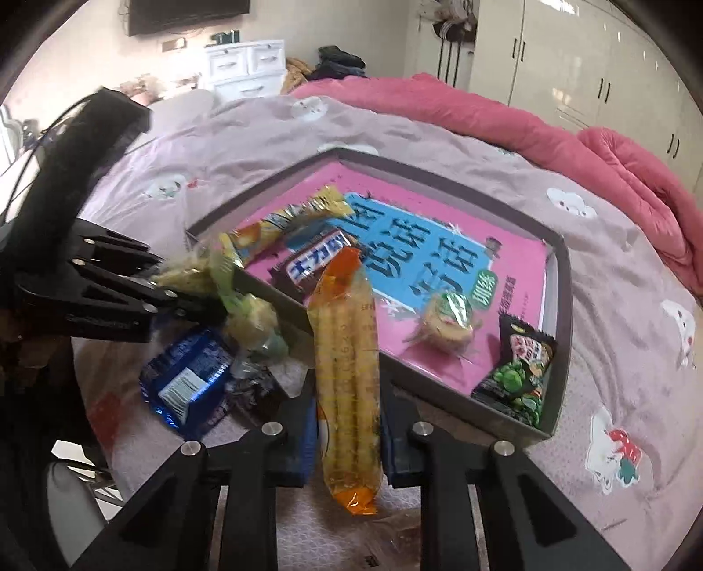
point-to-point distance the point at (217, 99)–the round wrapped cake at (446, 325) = 1.572 m
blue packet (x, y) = (189, 378)
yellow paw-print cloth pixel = not in this picture
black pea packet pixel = (519, 365)
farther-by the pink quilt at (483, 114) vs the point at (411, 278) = 0.276 m
